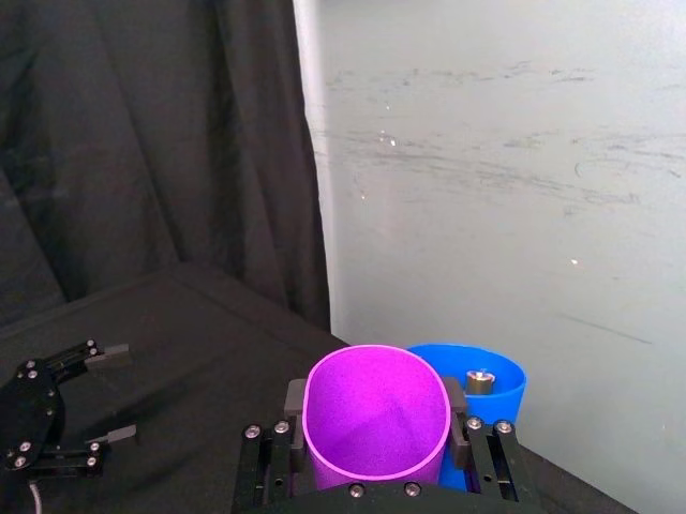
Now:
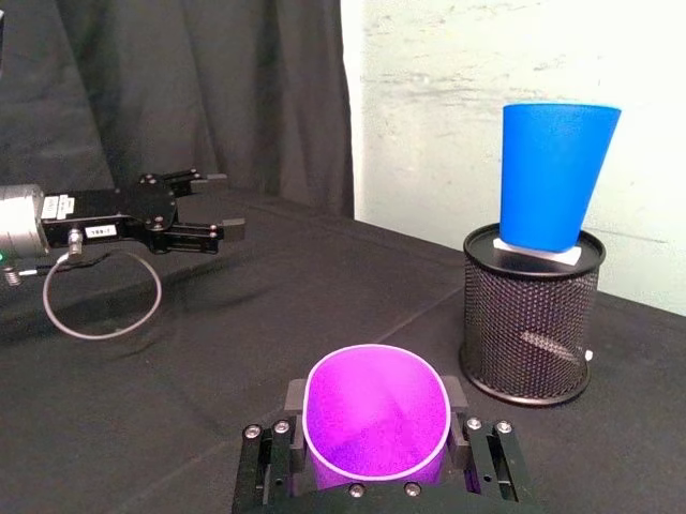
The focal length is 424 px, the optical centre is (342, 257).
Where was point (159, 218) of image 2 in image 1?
[25, 446]
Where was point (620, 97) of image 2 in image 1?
[598, 187]
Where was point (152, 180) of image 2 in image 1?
[32, 372]
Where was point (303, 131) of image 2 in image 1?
[266, 192]
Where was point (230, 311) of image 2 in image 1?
[140, 496]
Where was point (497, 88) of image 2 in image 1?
[467, 160]
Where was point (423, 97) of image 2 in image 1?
[391, 160]
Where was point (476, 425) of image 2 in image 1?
on the gripper
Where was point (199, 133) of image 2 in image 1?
[149, 207]
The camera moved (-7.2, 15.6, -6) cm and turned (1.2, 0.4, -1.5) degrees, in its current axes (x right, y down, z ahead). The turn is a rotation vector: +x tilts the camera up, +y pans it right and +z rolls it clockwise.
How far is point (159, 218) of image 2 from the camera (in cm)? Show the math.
In image 1: (25, 446)
Lens distortion: small
Corrected for the turn = (25, 446) rotated by (-1.2, -0.4, 1.5) degrees = (12, 449)
Parallax in y = 449 − 218 = 231 px
Pixels from centre = 449 − 257 = 192 px
Depth = (focal length × move down − pixels from centre × move ahead) ÷ parallax = (424 × 15.6 − 192 × (-6)) ÷ 231 = (6614.4 − (-1152)) ÷ 231 = 7766.4 ÷ 231 = 33.6 cm
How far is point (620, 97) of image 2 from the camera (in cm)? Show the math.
In image 1: (598, 187)
Lens distortion: small
Corrected for the turn = (598, 187) rotated by (-1.2, -0.4, 1.5) degrees = (595, 203)
Parallax in y = 203 − 97 = 106 px
Pixels from centre = 203 − 257 = -54 px
Depth = (focal length × move down − pixels from centre × move ahead) ÷ parallax = (424 × 15.6 − (-54) × (-6)) ÷ 106 = (6614.4 − 324) ÷ 106 = 6290.4 ÷ 106 = 59.3 cm
